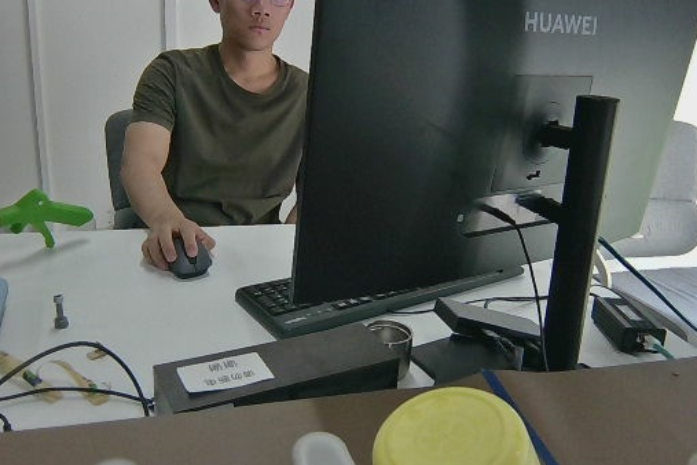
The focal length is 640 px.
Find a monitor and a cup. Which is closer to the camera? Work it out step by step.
Monitor: pixel (447, 58), depth ≈ 56.8 cm
Cup: pixel (395, 333), depth ≈ 73.3 cm
Comparison: 56.8 < 73.3
Closer to the camera: monitor
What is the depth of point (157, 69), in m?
1.392
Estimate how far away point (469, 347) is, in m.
0.715
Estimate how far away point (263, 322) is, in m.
0.824
